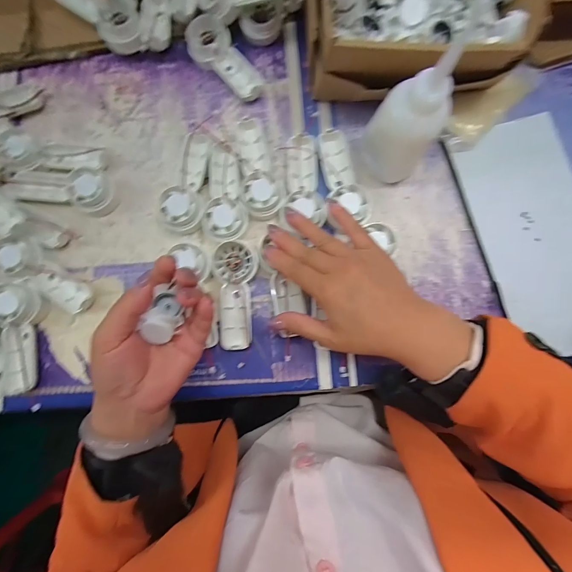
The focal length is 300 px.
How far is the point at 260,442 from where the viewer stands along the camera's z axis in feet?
1.020

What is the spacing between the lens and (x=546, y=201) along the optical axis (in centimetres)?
33.5

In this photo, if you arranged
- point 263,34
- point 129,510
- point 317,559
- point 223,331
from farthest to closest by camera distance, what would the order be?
1. point 263,34
2. point 223,331
3. point 129,510
4. point 317,559

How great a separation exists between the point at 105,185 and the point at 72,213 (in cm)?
4.7

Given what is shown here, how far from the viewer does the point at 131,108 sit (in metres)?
0.365

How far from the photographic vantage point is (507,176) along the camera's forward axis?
0.340 meters

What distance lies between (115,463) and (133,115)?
0.368m

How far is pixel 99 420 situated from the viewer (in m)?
0.233

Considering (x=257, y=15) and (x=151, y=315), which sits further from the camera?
(x=257, y=15)

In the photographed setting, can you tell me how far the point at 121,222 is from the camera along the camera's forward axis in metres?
0.340

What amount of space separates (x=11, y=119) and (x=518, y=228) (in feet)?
1.907

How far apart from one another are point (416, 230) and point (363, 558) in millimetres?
294

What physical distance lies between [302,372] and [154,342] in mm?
150

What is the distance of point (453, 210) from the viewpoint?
0.336 meters

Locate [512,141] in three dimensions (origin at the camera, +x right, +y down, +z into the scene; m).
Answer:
(0.255, -0.163, 0.345)

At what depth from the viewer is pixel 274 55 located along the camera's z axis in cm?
36.6

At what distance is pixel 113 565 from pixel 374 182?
42.6cm

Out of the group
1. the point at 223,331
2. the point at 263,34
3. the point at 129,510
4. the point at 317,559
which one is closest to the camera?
the point at 317,559

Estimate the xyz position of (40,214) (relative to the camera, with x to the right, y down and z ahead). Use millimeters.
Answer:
(-257, -74, 315)

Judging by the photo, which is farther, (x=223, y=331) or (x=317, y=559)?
(x=223, y=331)

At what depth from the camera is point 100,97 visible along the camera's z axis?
14.56 inches

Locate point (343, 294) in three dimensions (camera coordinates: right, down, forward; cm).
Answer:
(4.6, 0.7, 24.3)
